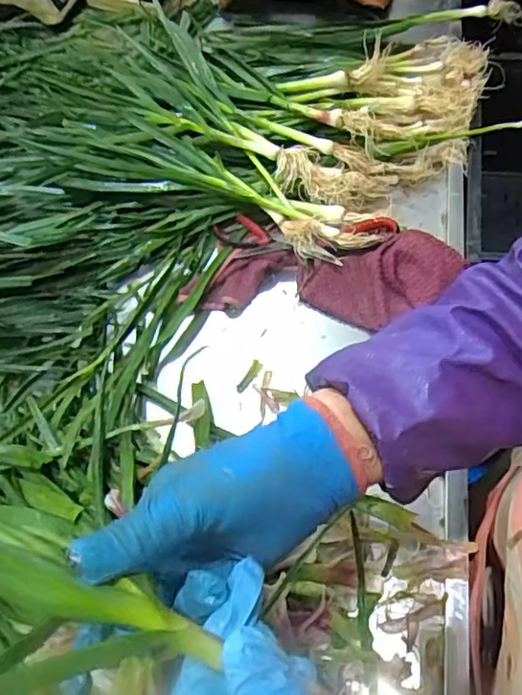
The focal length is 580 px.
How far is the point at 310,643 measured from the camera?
0.445 meters

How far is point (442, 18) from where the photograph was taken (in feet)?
2.848

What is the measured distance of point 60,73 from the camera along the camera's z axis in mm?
941

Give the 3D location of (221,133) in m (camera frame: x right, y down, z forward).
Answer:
(-0.046, -0.267, 0.720)

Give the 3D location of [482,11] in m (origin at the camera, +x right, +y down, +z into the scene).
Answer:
(0.347, -0.529, 0.853)

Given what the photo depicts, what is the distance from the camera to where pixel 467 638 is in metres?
0.447

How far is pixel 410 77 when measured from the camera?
765 millimetres

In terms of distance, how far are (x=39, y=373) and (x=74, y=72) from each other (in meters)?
0.554

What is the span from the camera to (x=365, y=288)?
2.050ft

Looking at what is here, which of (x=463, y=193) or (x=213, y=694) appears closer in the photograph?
(x=213, y=694)

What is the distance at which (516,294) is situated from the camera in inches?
12.81

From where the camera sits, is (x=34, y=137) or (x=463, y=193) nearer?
(x=463, y=193)

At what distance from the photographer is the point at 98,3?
1.029 meters

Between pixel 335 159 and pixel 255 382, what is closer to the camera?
pixel 255 382

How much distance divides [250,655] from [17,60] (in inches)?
38.67

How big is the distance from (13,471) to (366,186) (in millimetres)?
481

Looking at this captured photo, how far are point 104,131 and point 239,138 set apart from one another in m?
0.191

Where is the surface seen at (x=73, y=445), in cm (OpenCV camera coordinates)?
(-16.5, 8.6, 55.6)

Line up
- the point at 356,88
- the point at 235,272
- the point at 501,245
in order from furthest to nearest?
the point at 501,245 → the point at 356,88 → the point at 235,272

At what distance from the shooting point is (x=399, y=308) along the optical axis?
601 mm

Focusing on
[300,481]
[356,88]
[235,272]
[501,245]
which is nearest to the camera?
[300,481]

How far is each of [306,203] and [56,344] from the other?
12.54 inches

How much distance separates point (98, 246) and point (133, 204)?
0.069 meters
